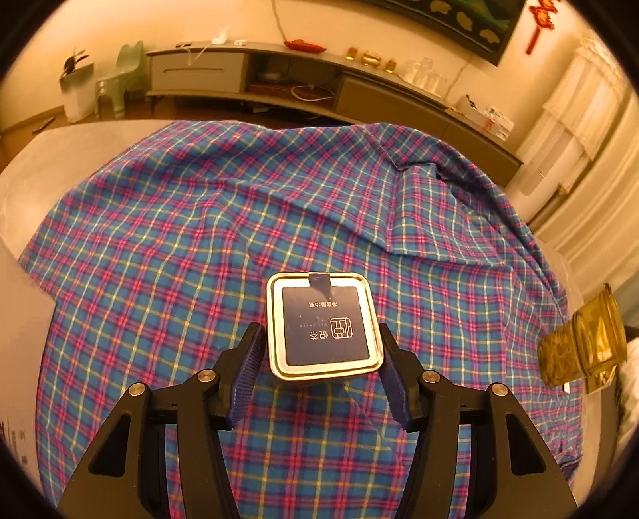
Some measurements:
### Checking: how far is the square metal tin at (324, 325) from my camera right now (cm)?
9.9

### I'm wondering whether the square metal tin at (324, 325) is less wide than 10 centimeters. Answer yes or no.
Yes.

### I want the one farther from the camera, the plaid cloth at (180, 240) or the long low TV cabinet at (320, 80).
long low TV cabinet

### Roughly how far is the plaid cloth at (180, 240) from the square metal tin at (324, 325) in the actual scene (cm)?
12.5

